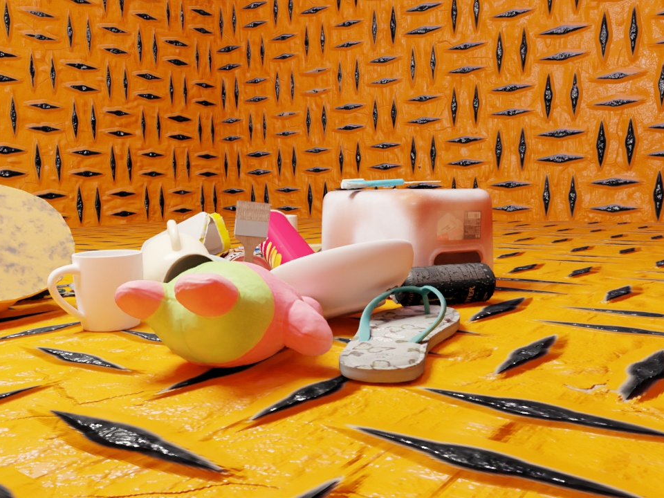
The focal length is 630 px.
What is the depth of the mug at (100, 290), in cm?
74.6
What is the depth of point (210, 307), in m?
0.55
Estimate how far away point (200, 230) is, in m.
0.97
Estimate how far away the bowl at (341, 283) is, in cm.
74.4
